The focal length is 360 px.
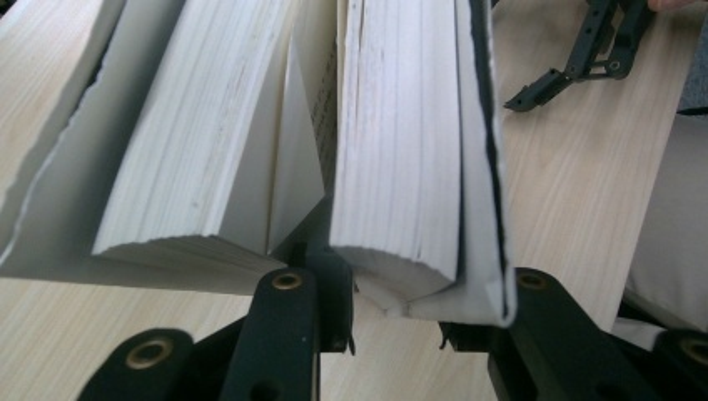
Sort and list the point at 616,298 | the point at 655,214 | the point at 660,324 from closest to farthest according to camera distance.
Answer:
1. the point at 616,298
2. the point at 655,214
3. the point at 660,324

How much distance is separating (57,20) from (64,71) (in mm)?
65

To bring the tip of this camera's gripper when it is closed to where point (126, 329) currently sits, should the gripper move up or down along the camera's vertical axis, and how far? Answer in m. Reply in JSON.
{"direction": "down", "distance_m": 0.083}

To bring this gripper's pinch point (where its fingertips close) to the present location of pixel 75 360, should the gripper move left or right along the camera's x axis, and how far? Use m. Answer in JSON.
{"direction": "left", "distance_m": 0.203}

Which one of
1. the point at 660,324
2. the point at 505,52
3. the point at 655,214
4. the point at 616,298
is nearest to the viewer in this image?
the point at 616,298

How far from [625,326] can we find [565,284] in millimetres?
159

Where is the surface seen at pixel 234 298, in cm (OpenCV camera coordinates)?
(-8.4, 6.8, 25.4)

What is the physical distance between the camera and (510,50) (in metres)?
0.292

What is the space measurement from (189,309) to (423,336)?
0.533 ft

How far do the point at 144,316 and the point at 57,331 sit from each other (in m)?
0.064

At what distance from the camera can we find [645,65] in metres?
0.277

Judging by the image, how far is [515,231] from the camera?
24.9cm

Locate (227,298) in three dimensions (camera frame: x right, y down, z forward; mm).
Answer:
(-89, 68, 254)

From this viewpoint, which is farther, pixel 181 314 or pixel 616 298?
pixel 181 314

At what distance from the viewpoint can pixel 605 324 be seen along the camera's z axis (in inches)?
8.89

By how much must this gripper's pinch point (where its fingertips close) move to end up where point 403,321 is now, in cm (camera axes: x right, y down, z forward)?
(2.3, 7.2, 12.5)

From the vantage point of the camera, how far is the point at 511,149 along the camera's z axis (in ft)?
0.876

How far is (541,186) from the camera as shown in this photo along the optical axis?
25.6cm

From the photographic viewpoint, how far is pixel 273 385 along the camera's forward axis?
0.047 m

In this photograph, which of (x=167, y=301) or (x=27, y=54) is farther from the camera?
(x=27, y=54)

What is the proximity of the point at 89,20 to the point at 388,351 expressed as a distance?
0.404 meters

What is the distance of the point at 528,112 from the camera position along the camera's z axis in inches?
10.79

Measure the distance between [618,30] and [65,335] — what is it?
41.6 cm

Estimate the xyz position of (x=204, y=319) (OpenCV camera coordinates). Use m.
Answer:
(-0.104, 0.083, 0.251)

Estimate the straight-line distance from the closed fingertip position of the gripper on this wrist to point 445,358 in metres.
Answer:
0.156

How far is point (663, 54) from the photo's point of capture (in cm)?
27.8

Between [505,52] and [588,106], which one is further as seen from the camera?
[505,52]
